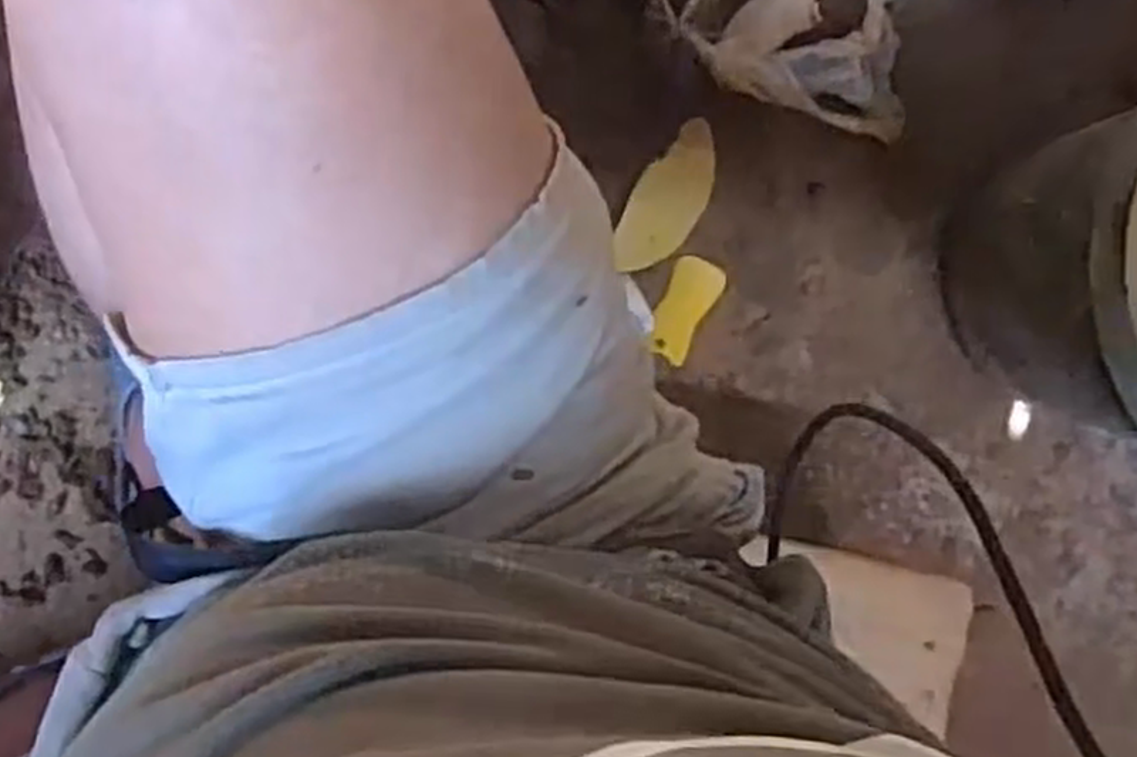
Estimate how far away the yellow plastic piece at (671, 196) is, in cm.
78.9
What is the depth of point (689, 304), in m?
0.790
